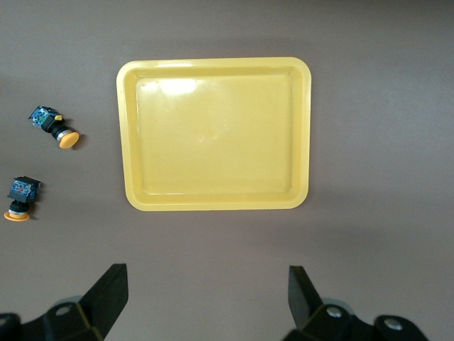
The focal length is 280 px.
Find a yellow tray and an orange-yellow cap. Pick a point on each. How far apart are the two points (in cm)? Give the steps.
Yellow tray: pixel (215, 129), depth ≈ 50.8 cm
Orange-yellow cap: pixel (69, 138), depth ≈ 49.0 cm
Difference in the image plane ≈ 26.1 cm
Depth difference = 50.8 − 49.0 = 1.8 cm
Distance = √(difference in the image plane² + depth difference²) = √(26.1² + 1.8²) = 26.2 cm
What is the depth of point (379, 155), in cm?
51.0
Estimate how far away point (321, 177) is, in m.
0.519
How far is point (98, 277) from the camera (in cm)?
56.4
